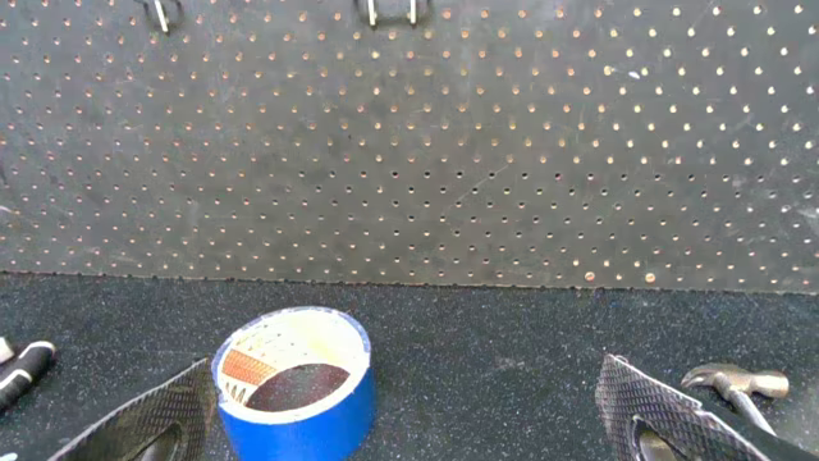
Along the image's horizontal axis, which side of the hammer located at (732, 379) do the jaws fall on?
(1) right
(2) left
2
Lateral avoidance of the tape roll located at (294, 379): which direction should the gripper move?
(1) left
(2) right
2
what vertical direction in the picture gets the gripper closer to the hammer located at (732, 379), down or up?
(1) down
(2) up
1
